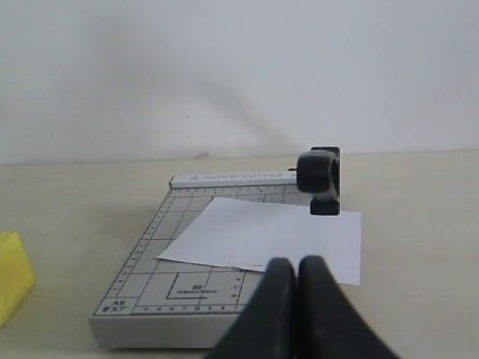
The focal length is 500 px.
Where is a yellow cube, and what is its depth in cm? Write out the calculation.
Position in the image: (4, 271)
Endpoints: (6, 233), (6, 323)
Span in the image = 323 - 233 = 90 px
Real span ≈ 8.0 cm
Distance from the camera = focal length × real span / span in the image = 500 × 8.0 / 90 = 44.4 cm
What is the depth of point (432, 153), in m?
0.69
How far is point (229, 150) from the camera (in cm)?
73.7
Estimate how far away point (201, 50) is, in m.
0.67
